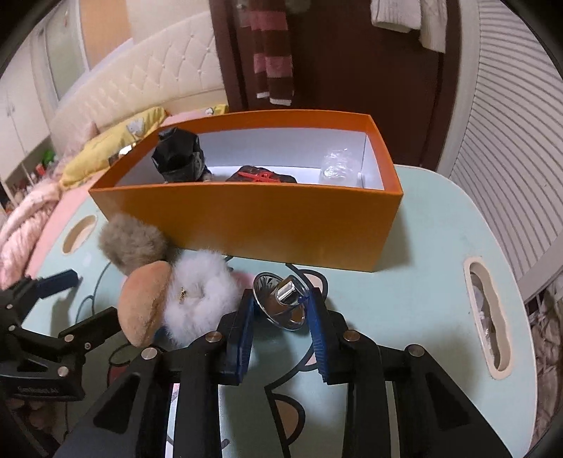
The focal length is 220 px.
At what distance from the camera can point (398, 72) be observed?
0.49m

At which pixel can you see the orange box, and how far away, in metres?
(267, 218), 0.127 metres

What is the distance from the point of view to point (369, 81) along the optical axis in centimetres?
54.9

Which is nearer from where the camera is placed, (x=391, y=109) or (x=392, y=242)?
(x=392, y=242)

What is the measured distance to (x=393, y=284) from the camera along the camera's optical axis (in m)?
0.14

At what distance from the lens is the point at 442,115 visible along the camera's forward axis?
52.0 cm

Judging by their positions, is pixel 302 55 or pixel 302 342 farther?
pixel 302 55

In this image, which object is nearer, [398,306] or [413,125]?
[398,306]

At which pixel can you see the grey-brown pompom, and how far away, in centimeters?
[132,243], 15.0 centimeters

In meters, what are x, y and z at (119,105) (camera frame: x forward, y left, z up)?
(0.686, 0.782, 0.645)

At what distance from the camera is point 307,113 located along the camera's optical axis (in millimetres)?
185

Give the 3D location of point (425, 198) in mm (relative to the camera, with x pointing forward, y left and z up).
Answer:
(194, -158, 42)

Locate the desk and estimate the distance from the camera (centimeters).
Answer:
(440, 275), 13.9 centimeters

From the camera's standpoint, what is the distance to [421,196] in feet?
0.65

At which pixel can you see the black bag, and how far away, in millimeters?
(179, 155), 163 millimeters

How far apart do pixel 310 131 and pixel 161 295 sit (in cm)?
19.5

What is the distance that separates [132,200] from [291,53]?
690mm

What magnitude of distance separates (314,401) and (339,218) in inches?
4.28

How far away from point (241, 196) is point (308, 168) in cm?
13.8

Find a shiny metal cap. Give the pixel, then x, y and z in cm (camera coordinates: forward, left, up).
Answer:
(282, 305), at (12.0, -0.1, -3.8)

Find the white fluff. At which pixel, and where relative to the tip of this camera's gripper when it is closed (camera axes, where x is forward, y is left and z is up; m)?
(199,296), offset (-0.005, 0.051, 0.001)

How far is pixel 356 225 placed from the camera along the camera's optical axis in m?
0.12

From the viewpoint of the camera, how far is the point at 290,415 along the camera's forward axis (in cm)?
9.7
